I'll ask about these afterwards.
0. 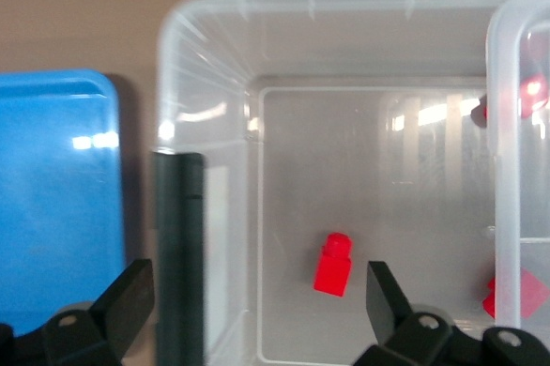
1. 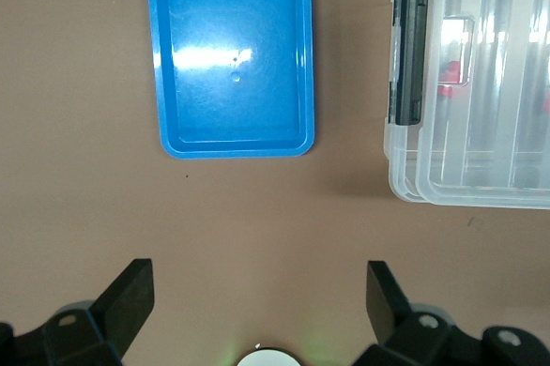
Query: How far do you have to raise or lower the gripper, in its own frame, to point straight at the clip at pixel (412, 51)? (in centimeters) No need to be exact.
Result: up 15
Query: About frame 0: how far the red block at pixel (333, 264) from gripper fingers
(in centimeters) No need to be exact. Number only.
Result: 21
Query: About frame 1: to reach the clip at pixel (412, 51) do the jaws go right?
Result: Yes
